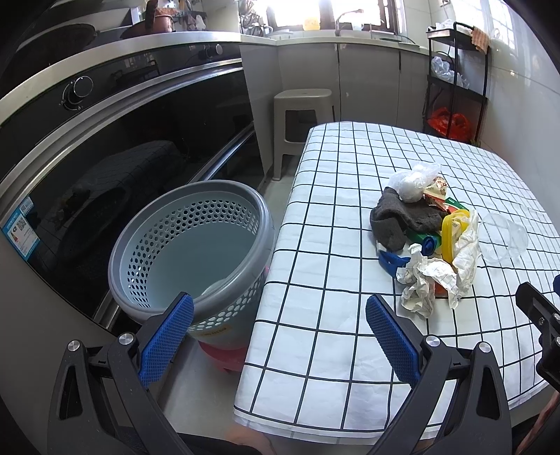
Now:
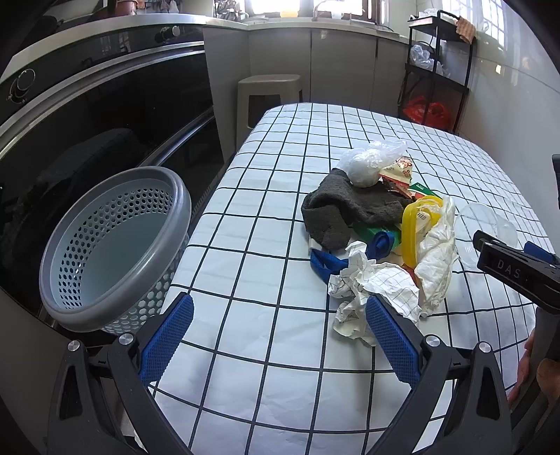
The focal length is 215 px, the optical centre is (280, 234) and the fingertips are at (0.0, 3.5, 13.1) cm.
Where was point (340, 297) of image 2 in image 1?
[404, 283]
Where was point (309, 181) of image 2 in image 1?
[367, 197]
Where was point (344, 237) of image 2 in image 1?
[402, 242]
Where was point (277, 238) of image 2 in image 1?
[351, 243]
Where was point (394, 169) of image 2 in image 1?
[434, 188]
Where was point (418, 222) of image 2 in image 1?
[453, 229]
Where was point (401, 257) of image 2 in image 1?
[441, 255]
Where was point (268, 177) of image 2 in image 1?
[333, 194]
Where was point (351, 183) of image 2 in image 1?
[401, 199]
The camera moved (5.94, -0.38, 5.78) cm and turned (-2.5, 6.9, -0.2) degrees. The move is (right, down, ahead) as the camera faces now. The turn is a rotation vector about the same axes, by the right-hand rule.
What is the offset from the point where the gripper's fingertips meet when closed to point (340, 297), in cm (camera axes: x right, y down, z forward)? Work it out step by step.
In image 1: (404, 283)
Lens distortion: too large to triangulate
Depth by eye ≈ 14.4 cm
Right of the camera ≈ 4.3 cm
Down from the camera ≈ 4.5 cm
From the fingertips = (right, down, depth) - fingertips = (4.3, 4.5, 14.4) - (0.0, 3.5, 13.1) = (4.3, 1.0, 1.3) cm
Would the fingertips close on that exact spot? maybe
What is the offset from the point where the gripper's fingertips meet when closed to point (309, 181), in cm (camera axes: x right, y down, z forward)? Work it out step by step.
In image 1: (367, 197)
Lens distortion: too large to triangulate
Depth by eye ≈ 26.7 cm
Right of the camera ≈ 3.7 cm
Down from the camera ≈ -6.7 cm
From the fingertips = (right, down, depth) - fingertips = (3.7, -6.7, 26.7) - (0.0, 3.5, 13.1) = (3.7, -10.2, 13.6) cm
Would the fingertips close on that exact spot? no
